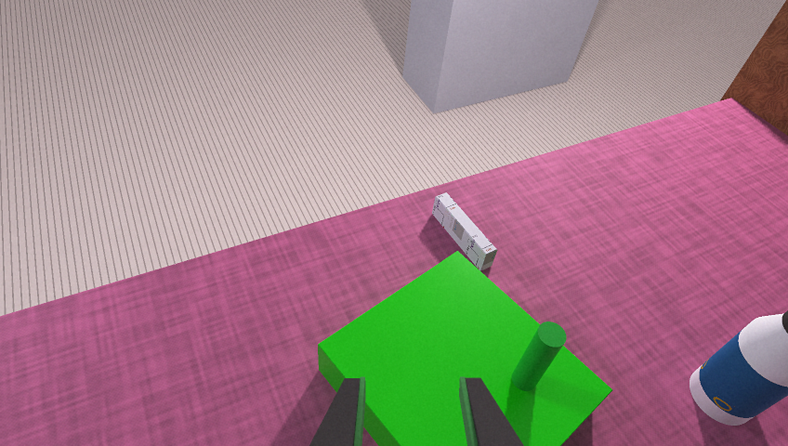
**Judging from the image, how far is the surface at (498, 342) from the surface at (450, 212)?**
approximately 14 centimetres

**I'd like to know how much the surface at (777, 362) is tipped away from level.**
approximately 65 degrees

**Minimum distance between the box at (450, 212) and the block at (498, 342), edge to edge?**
approximately 3 centimetres

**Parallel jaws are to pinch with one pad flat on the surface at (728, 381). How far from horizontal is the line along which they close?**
approximately 0 degrees

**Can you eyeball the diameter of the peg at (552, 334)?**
approximately 2 centimetres

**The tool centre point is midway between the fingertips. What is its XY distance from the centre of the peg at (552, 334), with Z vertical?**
approximately 15 centimetres

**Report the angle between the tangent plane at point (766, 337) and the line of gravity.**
approximately 25 degrees

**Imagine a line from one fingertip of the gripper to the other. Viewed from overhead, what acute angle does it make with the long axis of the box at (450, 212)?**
approximately 59 degrees

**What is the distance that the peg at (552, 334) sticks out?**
approximately 6 centimetres

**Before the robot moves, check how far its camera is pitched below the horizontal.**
approximately 48 degrees

